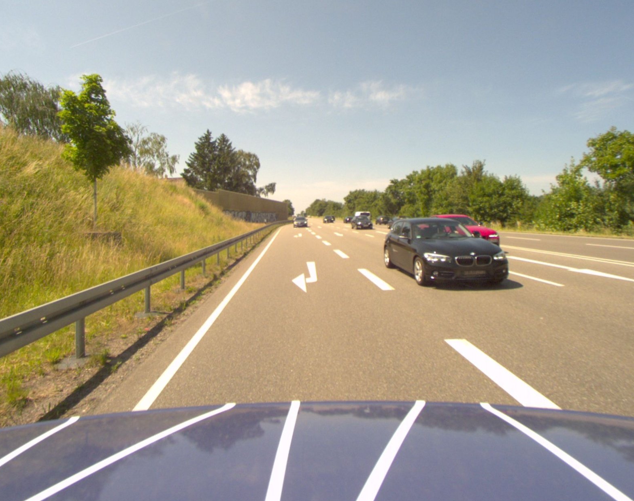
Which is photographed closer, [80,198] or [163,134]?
[80,198]

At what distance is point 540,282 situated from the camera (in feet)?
29.4

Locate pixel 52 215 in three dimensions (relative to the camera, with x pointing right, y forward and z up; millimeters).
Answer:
(-7701, 10142, 1014)

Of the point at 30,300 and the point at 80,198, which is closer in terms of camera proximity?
the point at 30,300

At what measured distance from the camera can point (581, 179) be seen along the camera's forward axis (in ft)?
91.5

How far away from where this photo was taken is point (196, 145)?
217ft

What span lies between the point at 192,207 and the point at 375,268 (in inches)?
827

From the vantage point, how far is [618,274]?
972 cm

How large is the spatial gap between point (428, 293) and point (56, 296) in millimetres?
7634

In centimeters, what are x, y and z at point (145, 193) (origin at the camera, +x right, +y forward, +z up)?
(-1037, 2128, 342)

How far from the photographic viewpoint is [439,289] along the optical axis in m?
8.37

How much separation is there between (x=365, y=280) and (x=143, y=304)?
5384 mm

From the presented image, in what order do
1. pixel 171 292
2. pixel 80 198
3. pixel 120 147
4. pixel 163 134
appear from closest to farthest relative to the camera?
pixel 171 292
pixel 120 147
pixel 80 198
pixel 163 134

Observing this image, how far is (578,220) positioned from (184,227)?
1053 inches

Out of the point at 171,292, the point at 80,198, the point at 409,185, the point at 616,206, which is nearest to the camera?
the point at 171,292

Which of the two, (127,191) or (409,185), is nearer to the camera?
(127,191)

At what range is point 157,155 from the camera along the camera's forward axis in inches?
1939

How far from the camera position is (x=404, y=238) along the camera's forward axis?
1075 cm

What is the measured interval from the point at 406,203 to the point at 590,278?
70324mm

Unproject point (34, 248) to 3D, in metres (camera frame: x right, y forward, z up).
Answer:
(-6.53, 8.12, 0.04)

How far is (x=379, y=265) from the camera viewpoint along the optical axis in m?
11.6

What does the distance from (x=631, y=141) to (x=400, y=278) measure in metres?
24.6

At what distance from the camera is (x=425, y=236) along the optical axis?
35.5 feet
